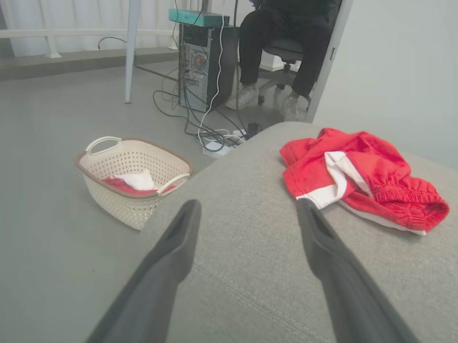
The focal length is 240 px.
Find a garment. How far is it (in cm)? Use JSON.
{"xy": [388, 196], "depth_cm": 28.1}
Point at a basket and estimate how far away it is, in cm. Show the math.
Pixel: (135, 156)
Edge pixels: (98, 203), (154, 143)
Size in the image = sqrt((154 - 98)^2 + (203 - 143)^2) = 82 px
True size: about 26.8 cm
Depth = focal length * true size / size in the image = 240 * 26.8 / 82 = 78.4 cm
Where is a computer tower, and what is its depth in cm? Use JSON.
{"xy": [199, 43], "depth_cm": 130.9}
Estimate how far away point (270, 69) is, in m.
2.332
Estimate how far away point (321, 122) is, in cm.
86.2
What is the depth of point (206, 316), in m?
0.232
